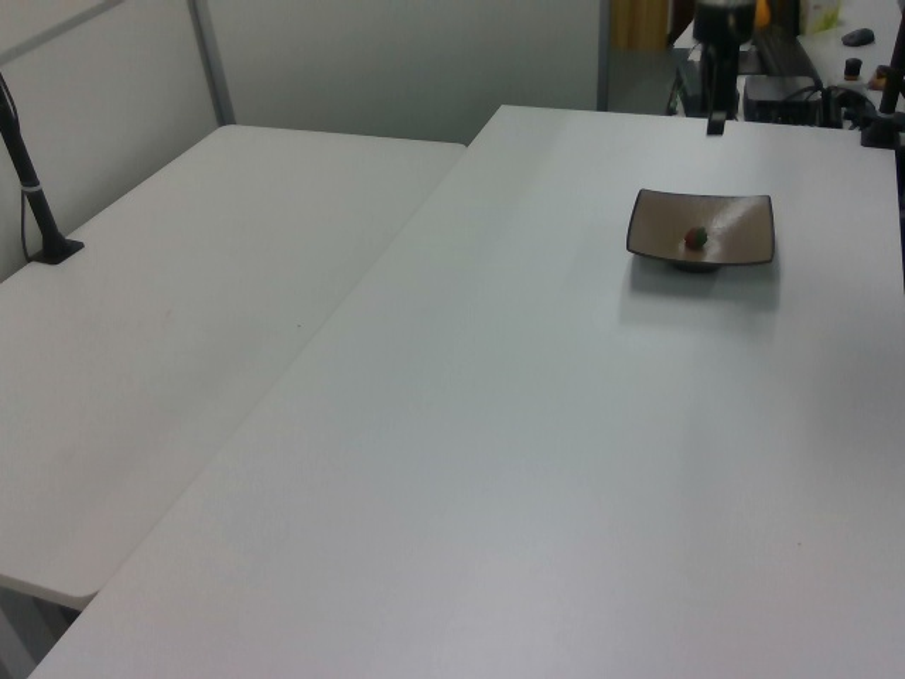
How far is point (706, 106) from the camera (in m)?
1.234
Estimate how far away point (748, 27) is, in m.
1.098
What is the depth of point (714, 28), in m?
1.095
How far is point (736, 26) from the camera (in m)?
1.088
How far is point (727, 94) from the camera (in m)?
1.105
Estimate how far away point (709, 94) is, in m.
1.140
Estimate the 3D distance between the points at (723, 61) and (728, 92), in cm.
4.4
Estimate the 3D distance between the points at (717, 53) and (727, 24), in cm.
3.9
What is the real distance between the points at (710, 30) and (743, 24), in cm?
4.0
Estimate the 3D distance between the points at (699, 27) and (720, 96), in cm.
9.4
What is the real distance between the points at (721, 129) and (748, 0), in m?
0.162
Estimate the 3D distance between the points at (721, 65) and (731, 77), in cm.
3.2
